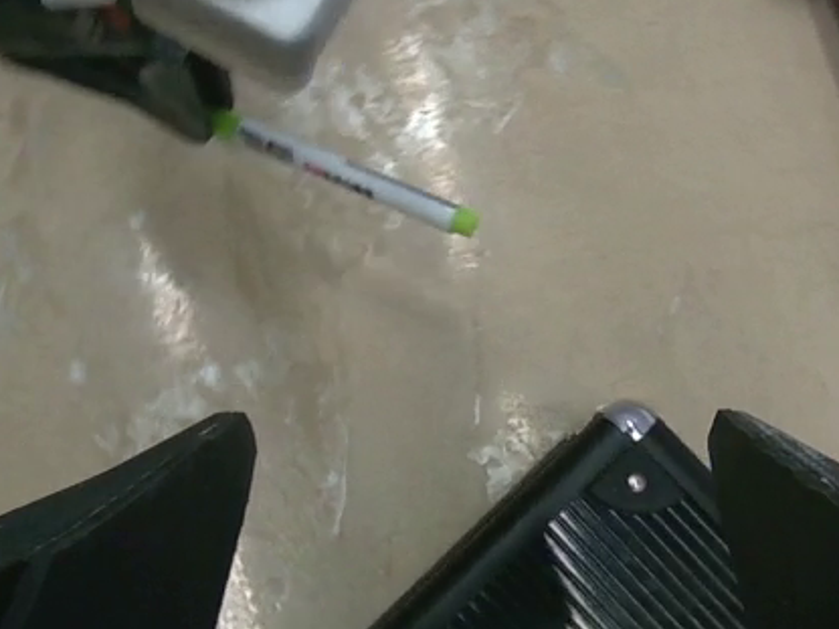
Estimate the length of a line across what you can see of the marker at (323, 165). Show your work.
True span: about 10.8 cm
Edges: (214, 120), (476, 228)
Span in pixels = sqrt((476 - 214)^2 + (228 - 120)^2) = 283 px
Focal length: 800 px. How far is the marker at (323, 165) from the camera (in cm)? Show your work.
Depth = focal length * true span / span in pixels = 800 * 10.8 / 283 = 30.5 cm
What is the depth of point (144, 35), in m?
0.198
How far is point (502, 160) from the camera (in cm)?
35.9
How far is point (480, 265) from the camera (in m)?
0.347
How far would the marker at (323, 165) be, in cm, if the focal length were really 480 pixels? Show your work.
Depth = focal length * true span / span in pixels = 480 * 10.8 / 283 = 18.3 cm
